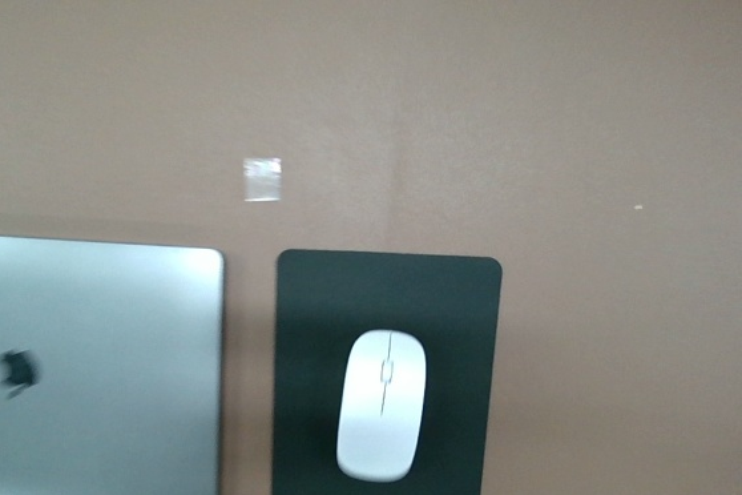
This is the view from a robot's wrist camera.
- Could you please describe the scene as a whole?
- The photograph shows a plain brown surface viewed from above, with a closed silver laptop at the left edge and a white mouse resting on a dark pad to its right. A shiny, pale square piece lies above them, and a tiny white speck is visible towards the right. Much of the surface is otherwise empty.
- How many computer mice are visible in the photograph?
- One computer mouse.
- Planning a pinch grasp: is the small pale tape scrap at pixel (262, 177) narrower than the 1 centimeter finger gap?
- no
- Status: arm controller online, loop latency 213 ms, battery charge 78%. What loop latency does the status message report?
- The reported loop latency is 213 ms.
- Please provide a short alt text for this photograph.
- A closed silver laptop lies beside a white mouse on a dark mouse pad, on a brown surface.
- What is the depth value of the small pale tape scrap at pixel (262, 177)?
- approximately 36.7 centimeters
